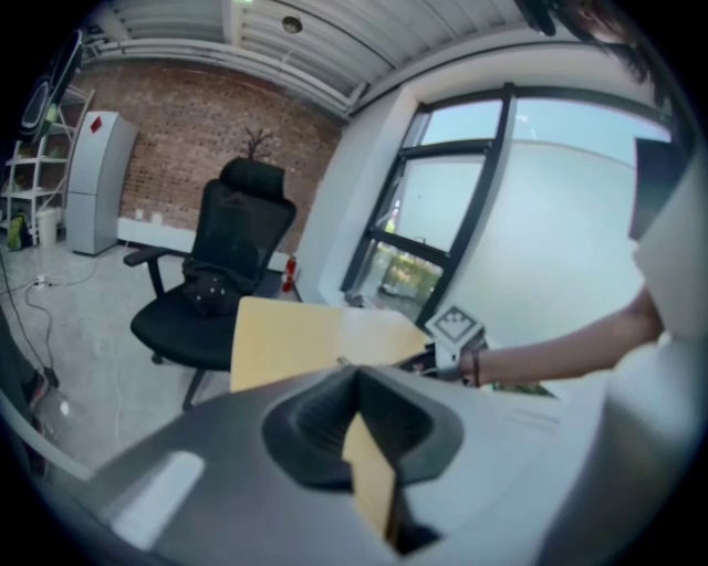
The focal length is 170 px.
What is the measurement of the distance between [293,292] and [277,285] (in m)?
1.55

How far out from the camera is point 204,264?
2.209 feet

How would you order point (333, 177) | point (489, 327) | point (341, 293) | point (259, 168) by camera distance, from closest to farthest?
1. point (259, 168)
2. point (489, 327)
3. point (341, 293)
4. point (333, 177)

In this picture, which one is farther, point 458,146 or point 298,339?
point 458,146

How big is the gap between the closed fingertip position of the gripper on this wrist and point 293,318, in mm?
342

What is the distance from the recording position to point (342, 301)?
1.48 metres

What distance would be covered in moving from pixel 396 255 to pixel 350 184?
824mm

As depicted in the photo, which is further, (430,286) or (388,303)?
(388,303)

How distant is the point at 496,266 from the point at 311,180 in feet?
7.83

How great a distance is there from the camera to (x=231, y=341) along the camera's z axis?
55.5cm

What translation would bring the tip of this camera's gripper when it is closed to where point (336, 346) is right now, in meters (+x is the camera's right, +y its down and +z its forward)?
(-0.052, 0.093, 0.264)

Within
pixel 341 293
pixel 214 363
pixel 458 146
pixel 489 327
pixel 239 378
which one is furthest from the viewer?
pixel 341 293

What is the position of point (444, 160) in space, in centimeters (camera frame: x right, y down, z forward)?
(71.9, -100.7, 108.3)

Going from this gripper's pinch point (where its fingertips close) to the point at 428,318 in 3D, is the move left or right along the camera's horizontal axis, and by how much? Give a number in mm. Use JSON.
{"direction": "right", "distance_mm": 426}

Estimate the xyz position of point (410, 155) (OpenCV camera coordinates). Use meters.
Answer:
(0.503, -1.178, 1.260)

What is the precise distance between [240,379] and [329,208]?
183.5 centimetres

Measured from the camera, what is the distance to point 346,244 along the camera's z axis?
155.4cm

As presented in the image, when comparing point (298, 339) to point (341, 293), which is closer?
point (298, 339)

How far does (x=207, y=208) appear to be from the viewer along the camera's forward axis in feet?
2.14

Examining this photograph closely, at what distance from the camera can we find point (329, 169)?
2077 mm

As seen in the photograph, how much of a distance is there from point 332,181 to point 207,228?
1.61 meters

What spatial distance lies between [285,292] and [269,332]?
70.89 inches

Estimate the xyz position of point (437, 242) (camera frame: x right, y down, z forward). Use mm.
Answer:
(583, -297, 1103)

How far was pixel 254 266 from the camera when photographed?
0.80m

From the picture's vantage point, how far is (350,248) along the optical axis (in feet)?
5.21

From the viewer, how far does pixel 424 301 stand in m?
1.18

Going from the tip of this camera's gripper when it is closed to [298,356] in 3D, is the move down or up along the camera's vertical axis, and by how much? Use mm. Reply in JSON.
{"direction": "down", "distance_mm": 88}
